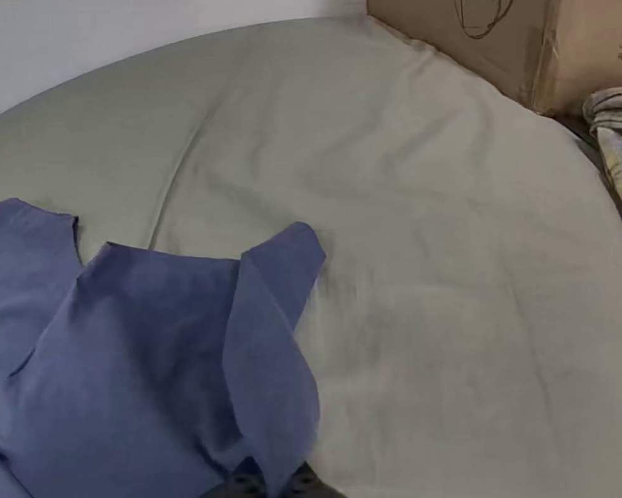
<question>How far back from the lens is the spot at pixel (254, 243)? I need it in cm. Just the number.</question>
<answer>21.5</answer>
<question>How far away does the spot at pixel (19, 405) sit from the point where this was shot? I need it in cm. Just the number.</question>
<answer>13.7</answer>
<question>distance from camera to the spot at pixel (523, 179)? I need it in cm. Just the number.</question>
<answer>25.9</answer>
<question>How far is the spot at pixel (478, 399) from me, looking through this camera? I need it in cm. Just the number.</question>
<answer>14.2</answer>
